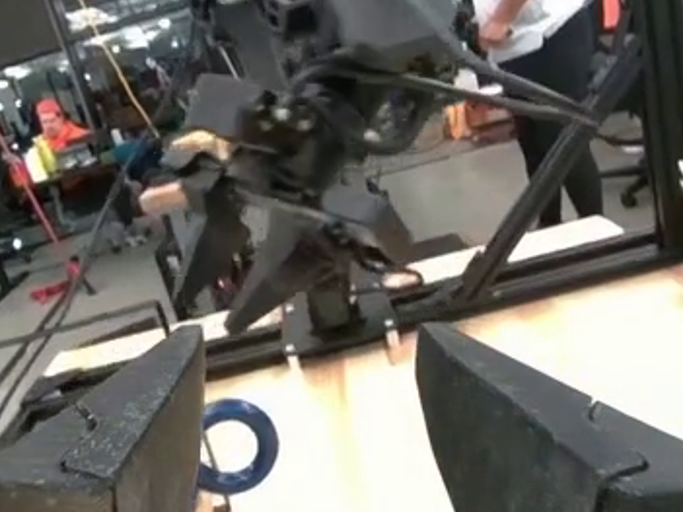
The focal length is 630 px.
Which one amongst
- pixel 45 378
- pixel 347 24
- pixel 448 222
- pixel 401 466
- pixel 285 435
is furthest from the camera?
pixel 448 222

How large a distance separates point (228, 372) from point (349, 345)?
0.14 metres

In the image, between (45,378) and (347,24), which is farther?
(45,378)

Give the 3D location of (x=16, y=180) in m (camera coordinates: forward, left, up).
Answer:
(4.085, 2.255, 0.527)

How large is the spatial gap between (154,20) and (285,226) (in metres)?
4.46

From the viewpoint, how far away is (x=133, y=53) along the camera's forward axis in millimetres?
4319

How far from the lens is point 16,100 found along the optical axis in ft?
13.78

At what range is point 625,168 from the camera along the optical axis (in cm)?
349.4

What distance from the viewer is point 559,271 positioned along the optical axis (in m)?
0.73

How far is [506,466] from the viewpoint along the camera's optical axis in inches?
3.14

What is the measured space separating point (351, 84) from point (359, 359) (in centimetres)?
38.0

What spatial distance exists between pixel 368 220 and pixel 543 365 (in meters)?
0.34

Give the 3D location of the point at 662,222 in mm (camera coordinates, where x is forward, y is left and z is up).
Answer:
(708, -332, 35)

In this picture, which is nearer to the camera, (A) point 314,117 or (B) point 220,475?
(A) point 314,117

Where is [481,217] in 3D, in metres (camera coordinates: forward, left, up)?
(3.478, -0.727, 0.209)

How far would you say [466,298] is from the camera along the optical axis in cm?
70.4

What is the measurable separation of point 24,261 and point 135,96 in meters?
1.60

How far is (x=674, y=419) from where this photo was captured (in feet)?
1.62

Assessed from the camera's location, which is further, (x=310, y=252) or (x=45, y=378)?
(x=45, y=378)

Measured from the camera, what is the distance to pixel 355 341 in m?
0.69

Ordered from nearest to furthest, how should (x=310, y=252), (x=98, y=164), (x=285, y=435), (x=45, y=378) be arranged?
(x=310, y=252) → (x=285, y=435) → (x=45, y=378) → (x=98, y=164)

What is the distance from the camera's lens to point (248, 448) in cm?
56.8

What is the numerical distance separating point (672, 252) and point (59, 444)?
0.75m
